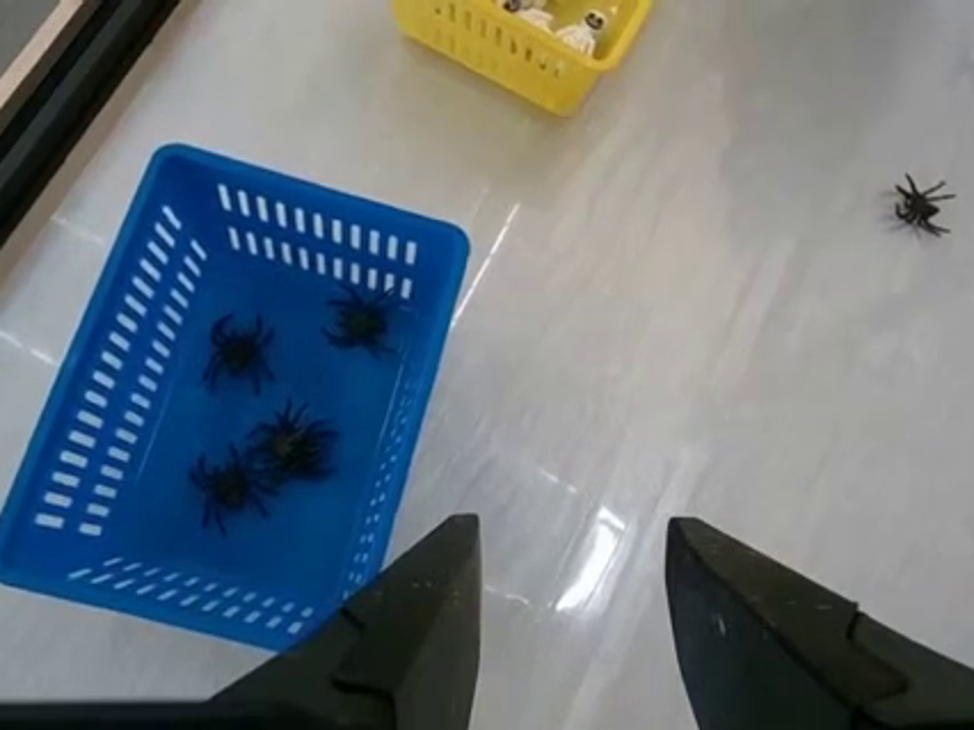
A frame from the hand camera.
- estimated width of the blue basket at (229, 392) (metres): 0.114
- the blue basket at (229, 392) range from camera (metres): 0.292
